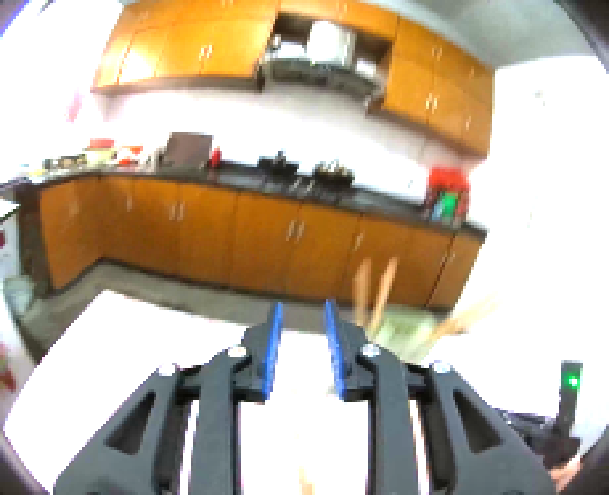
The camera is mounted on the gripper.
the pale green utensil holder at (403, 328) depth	32 cm
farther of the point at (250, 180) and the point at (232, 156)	the point at (232, 156)
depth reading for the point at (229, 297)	152 cm
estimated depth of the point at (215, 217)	135 cm
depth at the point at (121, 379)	23 cm
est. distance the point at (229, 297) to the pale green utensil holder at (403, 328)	139 cm
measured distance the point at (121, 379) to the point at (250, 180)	138 cm
